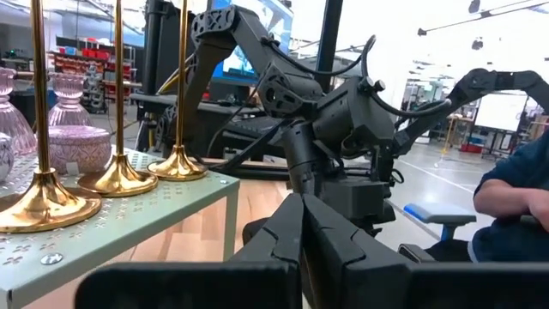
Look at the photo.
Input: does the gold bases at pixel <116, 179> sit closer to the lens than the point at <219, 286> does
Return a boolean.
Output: False
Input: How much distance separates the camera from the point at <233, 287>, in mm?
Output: 36
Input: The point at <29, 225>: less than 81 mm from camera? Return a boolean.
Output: False
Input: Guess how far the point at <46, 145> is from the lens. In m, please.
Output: 0.188
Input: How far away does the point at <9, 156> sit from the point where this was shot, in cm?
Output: 23.6
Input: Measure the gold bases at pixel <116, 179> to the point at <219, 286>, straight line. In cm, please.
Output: 25.3
